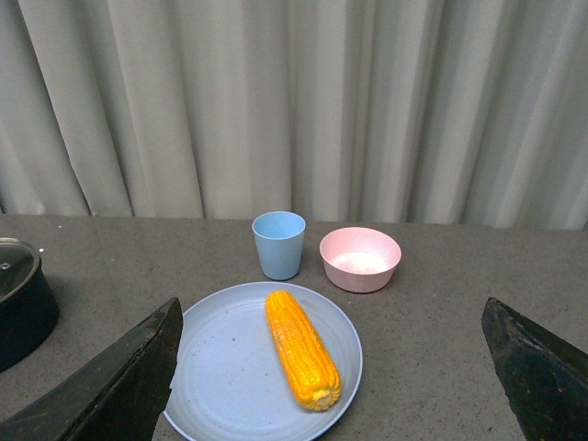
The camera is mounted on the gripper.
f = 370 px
Is the corn at [302, 349] on the right-hand or left-hand side of the pot at [23, 313] in this picture?
1) left
2) right
2
To reach the pot at [23, 313], does the plate at [221, 368] need to go left or right, judging by the image?
1) left
2) right
1
From this view, does the corn at [302, 349] appear wider than 1 inch?
1) Yes
2) No
1
